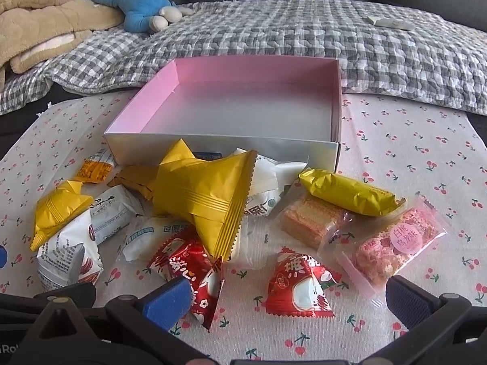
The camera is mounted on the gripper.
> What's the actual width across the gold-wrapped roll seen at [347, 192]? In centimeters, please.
2.5 centimeters
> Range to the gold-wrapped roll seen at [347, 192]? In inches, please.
8.9 inches
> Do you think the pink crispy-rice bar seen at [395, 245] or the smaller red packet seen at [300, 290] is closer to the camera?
the smaller red packet
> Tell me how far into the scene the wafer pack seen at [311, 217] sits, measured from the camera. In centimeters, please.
23.4 centimeters
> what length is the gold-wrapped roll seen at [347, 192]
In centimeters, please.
7.8 centimeters
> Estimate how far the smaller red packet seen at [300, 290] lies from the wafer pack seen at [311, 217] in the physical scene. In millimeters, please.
73 millimeters
